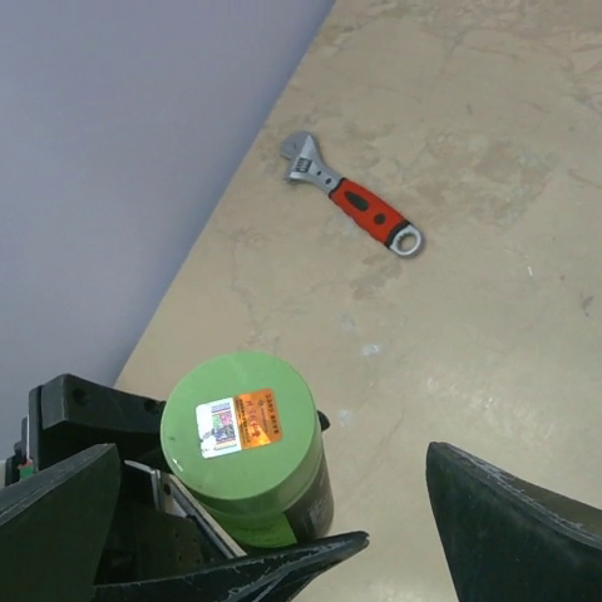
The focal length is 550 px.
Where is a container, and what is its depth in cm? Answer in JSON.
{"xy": [238, 427], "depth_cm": 16.6}
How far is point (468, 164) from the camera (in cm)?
53.7
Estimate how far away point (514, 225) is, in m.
0.488
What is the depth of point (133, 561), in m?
0.210
